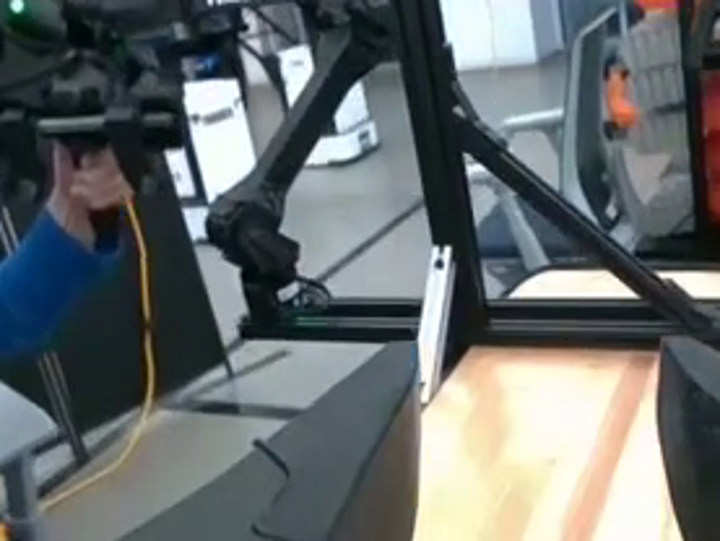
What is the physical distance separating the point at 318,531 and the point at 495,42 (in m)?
5.17

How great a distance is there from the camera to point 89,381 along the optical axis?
254.5cm

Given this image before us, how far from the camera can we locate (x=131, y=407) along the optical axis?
2.64 meters

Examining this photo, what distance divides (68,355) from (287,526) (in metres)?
2.57

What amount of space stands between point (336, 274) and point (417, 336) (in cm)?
251.8

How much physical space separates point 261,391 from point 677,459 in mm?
2577

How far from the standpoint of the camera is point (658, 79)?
8.379ft

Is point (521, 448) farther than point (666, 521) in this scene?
Yes

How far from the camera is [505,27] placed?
16.165 ft

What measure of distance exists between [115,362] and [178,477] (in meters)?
0.49

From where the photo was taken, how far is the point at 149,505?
7.179 ft

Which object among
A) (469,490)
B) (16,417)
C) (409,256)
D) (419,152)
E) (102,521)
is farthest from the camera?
(409,256)

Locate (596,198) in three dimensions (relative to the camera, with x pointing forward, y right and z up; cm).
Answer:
(222.7, 64.4, 19.4)

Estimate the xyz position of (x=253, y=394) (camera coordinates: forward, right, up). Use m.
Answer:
(2.622, -0.312, -0.370)

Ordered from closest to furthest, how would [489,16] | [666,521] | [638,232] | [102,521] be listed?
[666,521]
[102,521]
[638,232]
[489,16]

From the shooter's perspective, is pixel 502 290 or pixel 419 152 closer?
pixel 419 152

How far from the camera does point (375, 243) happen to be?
3643 millimetres

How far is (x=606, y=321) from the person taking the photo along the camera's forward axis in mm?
793

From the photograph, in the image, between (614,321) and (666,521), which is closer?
(666,521)

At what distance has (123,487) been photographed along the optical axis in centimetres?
229.6

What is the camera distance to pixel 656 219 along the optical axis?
8.868ft

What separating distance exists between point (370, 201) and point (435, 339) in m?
3.48

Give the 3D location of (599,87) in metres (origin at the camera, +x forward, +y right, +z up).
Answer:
(2.329, 0.685, 0.523)
